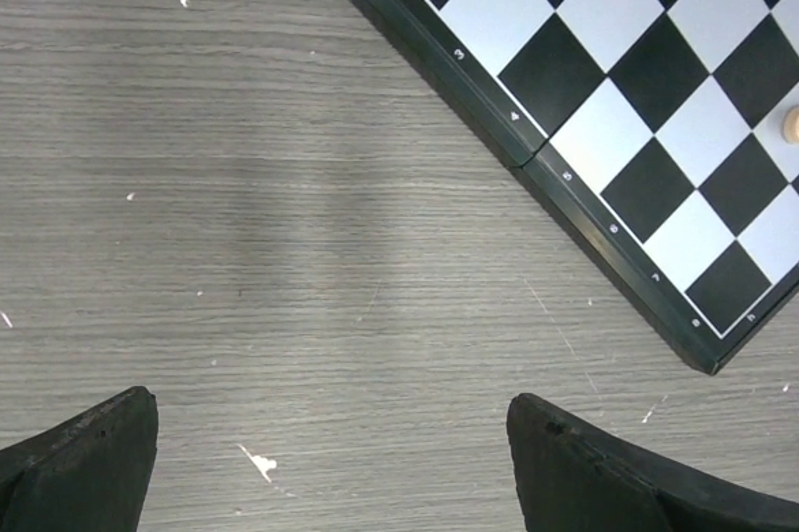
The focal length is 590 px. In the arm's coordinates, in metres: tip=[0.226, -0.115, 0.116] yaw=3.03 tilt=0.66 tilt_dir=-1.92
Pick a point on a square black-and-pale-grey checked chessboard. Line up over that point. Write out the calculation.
Square black-and-pale-grey checked chessboard: pixel (627, 96)
Where the gripper would land: (288, 316)
Error right in the image ≈ 0.132 m
Error up in the image ≈ 0.088 m
Image right, in the arm's axes = (cos(yaw), sin(yaw)) = (cos(3.03), sin(3.03)) = (-0.994, 0.111)
Image up, in the arm's axes = (-sin(yaw), cos(yaw)) = (-0.111, -0.994)
Move = error right × image right + error up × image up = 0.132 × (-0.994, 0.111) + 0.088 × (-0.111, -0.994) = (-0.141, -0.073) m
Goal = tip + move = (0.226, -0.115) + (-0.141, -0.073) = (0.085, -0.188) m
Distance to move = √((-0.141)² + (-0.073)²) = 0.159 m
Lined up before moving (within 0.02 m)? 0.159 ≥ 0.02, so no
